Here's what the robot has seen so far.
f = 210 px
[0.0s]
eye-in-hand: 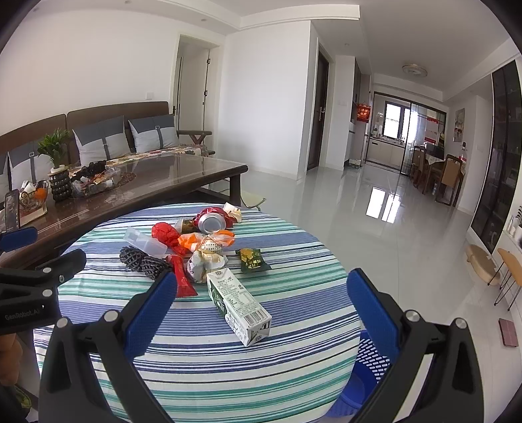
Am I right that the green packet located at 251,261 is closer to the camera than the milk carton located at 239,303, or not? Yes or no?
no

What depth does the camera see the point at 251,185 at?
Looks like 2.38 m.

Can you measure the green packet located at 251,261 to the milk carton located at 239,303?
Best guess: 0.14 m.

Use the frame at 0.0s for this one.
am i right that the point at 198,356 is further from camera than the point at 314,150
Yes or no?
no

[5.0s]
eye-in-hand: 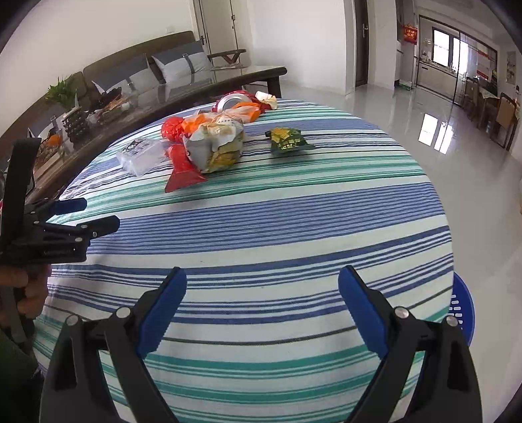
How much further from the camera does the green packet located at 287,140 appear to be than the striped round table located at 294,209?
Depth difference is 0.07 m.

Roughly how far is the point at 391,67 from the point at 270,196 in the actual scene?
Roughly 3.78 m.

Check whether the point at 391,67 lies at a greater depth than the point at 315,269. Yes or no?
yes

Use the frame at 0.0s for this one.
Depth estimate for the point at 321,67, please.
The camera is 2.75 m from the point at 321,67.

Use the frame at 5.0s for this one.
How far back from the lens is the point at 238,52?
Depth: 1.56 m.

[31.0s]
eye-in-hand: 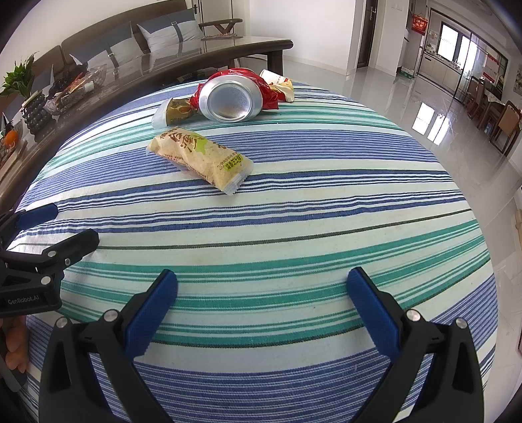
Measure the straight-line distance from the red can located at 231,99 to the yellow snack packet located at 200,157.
Around 0.09 m, point to point.

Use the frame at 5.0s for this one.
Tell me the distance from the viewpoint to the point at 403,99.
Somewhere near 2.19 m.

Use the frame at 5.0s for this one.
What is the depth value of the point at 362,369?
Its depth is about 0.09 m.

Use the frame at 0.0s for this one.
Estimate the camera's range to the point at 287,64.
Somewhere near 2.17 m.

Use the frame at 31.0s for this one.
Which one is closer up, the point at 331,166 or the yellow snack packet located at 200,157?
The yellow snack packet located at 200,157 is the nearer one.

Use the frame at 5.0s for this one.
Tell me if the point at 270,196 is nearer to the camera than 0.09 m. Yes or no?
no

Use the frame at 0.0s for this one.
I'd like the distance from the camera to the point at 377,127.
4.54 m, roughly.

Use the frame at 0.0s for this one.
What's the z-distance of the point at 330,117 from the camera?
Close to 3.37 m.

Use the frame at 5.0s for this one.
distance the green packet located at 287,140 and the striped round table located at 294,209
Roughly 0.11 m in a straight line.

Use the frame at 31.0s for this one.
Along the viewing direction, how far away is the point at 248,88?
The depth is 0.17 m.

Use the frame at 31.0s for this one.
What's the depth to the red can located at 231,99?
Roughly 0.18 m.

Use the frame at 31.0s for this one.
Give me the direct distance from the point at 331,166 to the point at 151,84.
Around 0.43 m.

